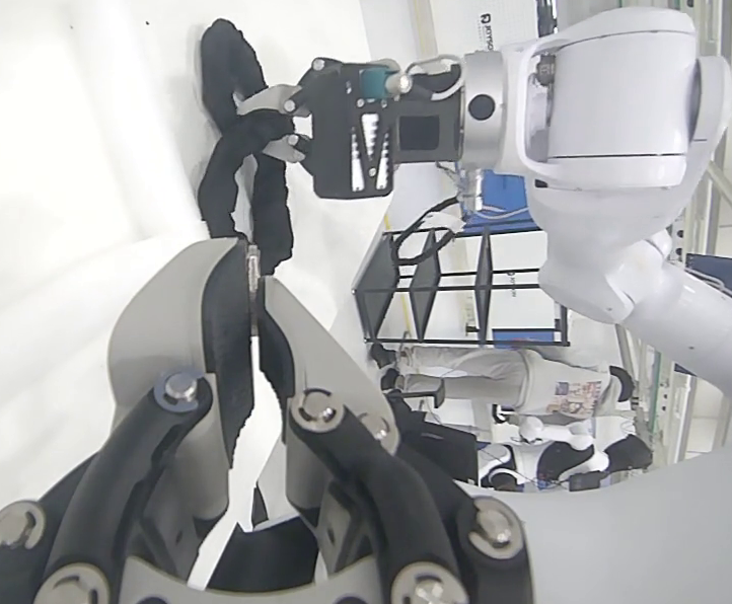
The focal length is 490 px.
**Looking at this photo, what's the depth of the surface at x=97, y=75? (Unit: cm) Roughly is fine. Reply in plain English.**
Depth: 22 centimetres.

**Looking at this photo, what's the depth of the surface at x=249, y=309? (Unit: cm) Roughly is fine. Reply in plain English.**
Depth: 12 centimetres.

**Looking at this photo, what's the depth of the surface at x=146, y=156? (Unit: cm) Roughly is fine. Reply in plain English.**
Depth: 24 centimetres.

